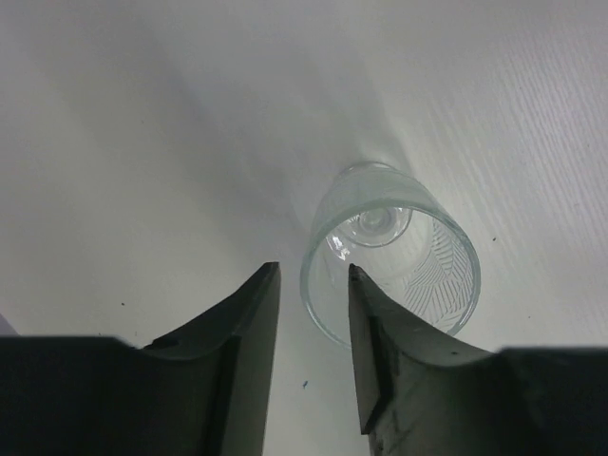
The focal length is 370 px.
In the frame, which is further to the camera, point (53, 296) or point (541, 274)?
point (53, 296)

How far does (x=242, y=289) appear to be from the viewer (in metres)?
0.116

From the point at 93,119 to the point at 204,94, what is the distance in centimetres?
8.1

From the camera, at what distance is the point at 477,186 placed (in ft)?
0.768

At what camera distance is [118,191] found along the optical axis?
10.33 inches

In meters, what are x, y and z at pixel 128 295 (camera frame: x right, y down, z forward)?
(-0.143, 0.053, 0.292)

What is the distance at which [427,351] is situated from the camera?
0.068 metres

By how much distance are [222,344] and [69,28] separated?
252 millimetres

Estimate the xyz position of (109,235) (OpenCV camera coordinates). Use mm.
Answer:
(-149, 5, 275)

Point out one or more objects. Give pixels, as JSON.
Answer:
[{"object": "clear wine glass", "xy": [394, 251]}]

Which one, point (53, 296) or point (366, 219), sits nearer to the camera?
point (366, 219)

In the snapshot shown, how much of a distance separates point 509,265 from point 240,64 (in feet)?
0.716

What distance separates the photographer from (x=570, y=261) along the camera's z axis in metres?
0.244

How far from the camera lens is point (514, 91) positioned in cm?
21.3

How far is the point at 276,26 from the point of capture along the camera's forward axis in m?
0.215

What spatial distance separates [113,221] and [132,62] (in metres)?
0.112

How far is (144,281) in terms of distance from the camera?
0.937ft

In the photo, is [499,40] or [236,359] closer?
[236,359]
